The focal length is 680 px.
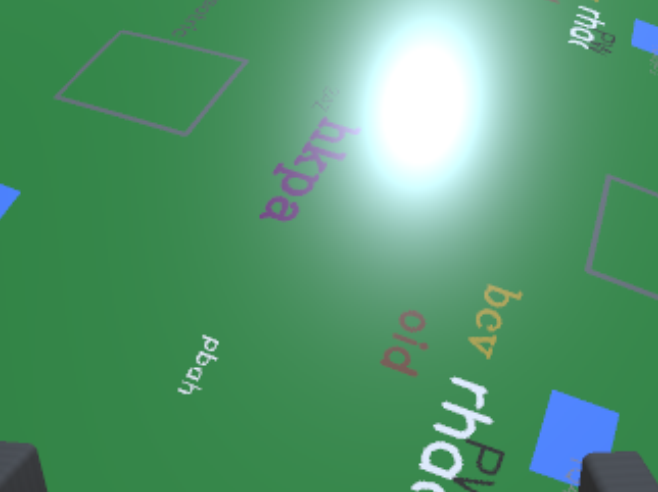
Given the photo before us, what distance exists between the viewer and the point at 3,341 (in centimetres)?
18.0

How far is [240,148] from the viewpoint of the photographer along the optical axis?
8.81 inches

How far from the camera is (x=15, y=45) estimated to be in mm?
263

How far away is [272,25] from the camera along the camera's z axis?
10.44 inches

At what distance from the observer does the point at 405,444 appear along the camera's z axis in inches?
6.45

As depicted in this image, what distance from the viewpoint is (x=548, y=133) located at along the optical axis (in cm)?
23.1

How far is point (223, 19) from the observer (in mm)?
268

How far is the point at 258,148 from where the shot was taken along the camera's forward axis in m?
0.224

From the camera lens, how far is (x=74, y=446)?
0.162 m
